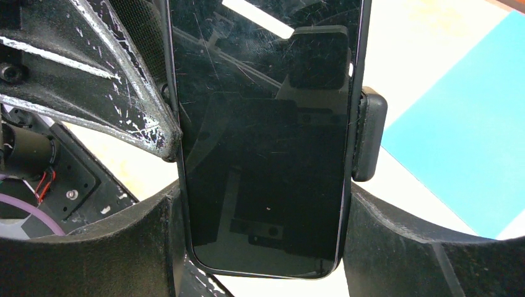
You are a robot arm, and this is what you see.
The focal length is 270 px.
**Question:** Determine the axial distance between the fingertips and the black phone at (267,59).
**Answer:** Around 6 mm forward.

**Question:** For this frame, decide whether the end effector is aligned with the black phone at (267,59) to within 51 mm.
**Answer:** no

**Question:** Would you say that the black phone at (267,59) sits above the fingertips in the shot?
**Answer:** Yes.

